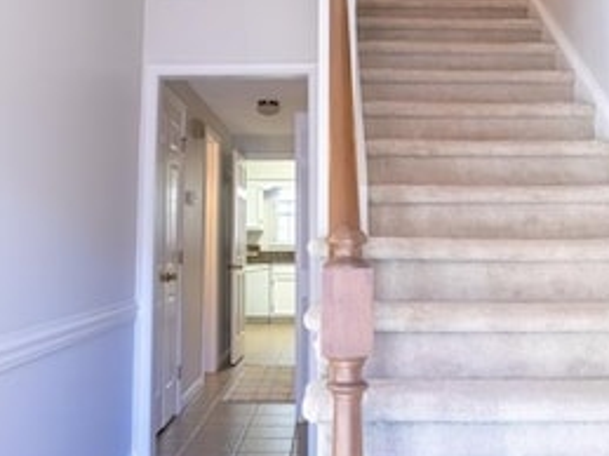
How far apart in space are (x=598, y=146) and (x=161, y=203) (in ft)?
8.48

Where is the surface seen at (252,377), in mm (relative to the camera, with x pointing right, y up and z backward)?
(-480, -1369, -6573)

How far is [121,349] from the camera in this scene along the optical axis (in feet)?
12.2

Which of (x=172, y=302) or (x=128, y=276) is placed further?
(x=172, y=302)

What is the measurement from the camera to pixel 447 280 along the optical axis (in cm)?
215

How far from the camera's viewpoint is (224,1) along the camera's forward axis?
3.88 meters

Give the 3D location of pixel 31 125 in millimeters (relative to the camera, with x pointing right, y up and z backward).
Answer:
(-1008, 388, -2500)

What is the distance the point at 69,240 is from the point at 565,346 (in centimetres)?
200

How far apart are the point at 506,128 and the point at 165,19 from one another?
216 centimetres

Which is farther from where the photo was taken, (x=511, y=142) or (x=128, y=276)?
(x=128, y=276)

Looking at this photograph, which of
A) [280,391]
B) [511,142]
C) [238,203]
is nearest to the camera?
[511,142]

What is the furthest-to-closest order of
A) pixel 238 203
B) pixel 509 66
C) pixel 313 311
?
pixel 238 203, pixel 509 66, pixel 313 311

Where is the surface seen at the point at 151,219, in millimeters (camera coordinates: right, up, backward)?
(-880, 65, -3947)

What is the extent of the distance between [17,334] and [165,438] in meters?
2.31

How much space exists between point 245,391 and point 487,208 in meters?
3.98

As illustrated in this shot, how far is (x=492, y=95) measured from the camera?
3031mm

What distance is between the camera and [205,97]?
18.4 ft

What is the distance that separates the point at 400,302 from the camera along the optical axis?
2093 mm

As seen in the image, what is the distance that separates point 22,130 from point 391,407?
163cm

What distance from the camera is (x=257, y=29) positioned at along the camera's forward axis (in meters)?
3.86

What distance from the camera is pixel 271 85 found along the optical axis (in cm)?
529

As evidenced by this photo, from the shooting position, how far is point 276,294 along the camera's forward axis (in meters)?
10.9

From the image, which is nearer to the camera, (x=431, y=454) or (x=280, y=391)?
(x=431, y=454)
